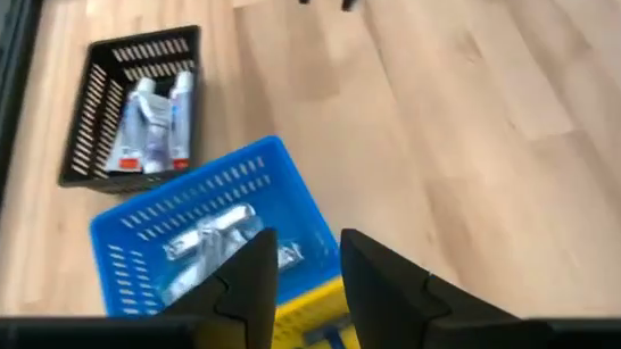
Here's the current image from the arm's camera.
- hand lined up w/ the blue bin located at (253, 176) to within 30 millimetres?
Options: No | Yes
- No
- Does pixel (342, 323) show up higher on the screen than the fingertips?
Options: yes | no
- no
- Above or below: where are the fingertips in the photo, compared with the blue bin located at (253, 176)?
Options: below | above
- below
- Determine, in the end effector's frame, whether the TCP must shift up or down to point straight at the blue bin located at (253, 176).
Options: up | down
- down
